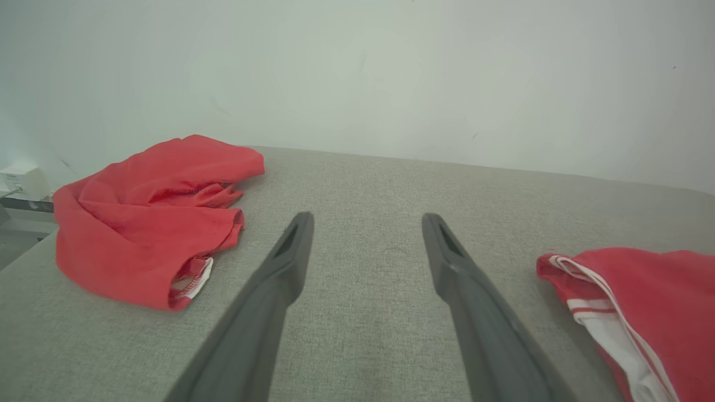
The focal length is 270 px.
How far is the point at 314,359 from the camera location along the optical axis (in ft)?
0.58

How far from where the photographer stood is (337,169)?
0.39 m

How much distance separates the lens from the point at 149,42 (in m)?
0.54

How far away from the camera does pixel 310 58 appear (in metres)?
0.55

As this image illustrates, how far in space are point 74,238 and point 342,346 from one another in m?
0.24

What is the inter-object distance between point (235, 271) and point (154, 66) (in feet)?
1.92

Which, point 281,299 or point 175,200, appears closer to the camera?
point 281,299

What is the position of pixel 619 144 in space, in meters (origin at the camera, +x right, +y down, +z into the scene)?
(0.610, -0.115, 0.612)

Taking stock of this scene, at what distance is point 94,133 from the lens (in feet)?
2.12

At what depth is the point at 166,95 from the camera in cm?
59.6

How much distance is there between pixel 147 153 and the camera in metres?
0.35

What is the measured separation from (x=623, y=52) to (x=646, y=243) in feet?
1.51

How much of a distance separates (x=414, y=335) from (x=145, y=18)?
2.383 feet

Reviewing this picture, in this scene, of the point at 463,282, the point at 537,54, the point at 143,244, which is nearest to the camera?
the point at 463,282

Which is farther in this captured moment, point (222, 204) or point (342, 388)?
point (222, 204)

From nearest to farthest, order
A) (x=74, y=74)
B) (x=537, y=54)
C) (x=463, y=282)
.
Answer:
(x=463, y=282) < (x=537, y=54) < (x=74, y=74)

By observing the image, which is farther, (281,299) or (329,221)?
(329,221)

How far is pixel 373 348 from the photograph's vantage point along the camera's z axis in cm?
18.5

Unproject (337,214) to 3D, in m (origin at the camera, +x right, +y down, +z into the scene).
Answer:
(-0.022, 0.023, 0.295)

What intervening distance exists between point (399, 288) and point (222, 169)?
0.23 m

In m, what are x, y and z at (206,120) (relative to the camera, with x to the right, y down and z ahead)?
(-0.350, -0.169, 0.623)

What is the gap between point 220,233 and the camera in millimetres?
240

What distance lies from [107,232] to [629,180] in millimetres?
992
